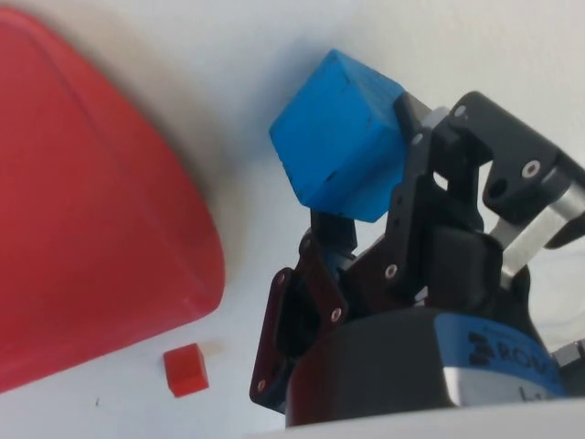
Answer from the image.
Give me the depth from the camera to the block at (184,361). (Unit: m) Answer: around 0.461 metres
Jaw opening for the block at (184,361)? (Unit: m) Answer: around 0.031 metres
